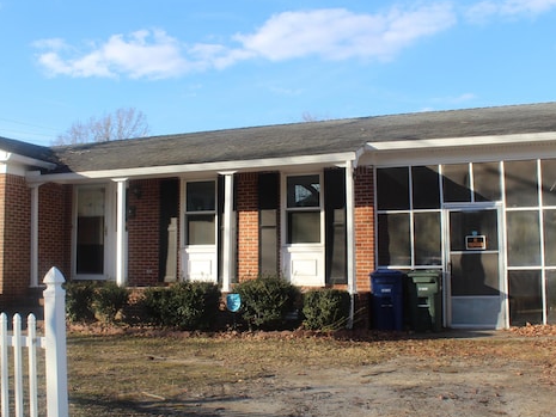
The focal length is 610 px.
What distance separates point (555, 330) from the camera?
10082mm

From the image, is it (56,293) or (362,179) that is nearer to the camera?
(56,293)

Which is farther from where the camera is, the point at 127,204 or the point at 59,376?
the point at 127,204

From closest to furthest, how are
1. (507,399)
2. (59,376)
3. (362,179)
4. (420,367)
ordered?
(59,376) < (507,399) < (420,367) < (362,179)

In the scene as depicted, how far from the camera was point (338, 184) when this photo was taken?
1169 centimetres

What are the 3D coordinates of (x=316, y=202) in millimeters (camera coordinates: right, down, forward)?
(738, -116, 11928)

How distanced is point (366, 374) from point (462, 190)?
507cm

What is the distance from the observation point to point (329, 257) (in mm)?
11633

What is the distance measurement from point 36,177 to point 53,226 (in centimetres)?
128

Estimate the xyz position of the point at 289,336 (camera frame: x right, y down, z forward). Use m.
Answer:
(0.18, 1.99, 9.51)

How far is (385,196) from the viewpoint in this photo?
447 inches

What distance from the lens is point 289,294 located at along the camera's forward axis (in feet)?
32.6

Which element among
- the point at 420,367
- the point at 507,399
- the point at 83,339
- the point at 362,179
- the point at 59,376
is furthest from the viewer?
the point at 362,179

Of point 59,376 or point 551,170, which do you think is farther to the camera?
point 551,170

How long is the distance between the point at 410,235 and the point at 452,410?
5.88 m

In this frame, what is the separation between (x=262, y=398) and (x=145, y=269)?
7.43m

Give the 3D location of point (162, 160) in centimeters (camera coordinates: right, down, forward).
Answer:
(-229, -94, 1192)

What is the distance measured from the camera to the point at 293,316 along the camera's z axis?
402 inches

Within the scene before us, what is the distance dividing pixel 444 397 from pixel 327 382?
1.24 metres

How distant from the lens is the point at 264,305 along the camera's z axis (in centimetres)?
987

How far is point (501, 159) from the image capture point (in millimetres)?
10846

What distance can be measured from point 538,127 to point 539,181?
93cm

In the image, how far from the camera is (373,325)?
1049cm
